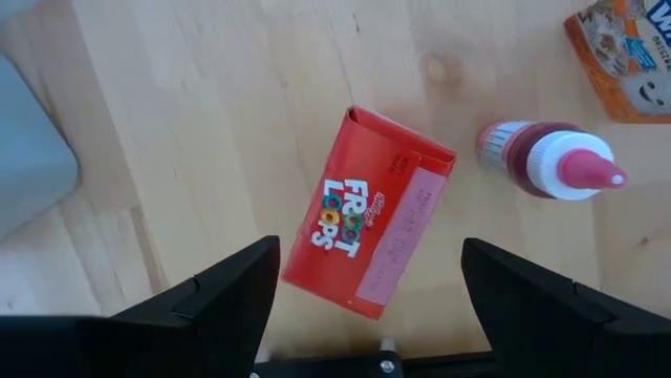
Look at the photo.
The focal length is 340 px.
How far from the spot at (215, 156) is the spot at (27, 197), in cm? Roughly 13.3 cm in a straight line.
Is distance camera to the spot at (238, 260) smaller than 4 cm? No.
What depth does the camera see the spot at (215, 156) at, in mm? It's about 258 mm away.
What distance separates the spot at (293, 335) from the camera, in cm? It's roughly 28.0 cm from the lens.
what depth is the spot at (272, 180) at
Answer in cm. Roughly 25.5 cm from the viewpoint.
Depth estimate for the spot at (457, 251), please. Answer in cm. I'd say 24.6 cm.
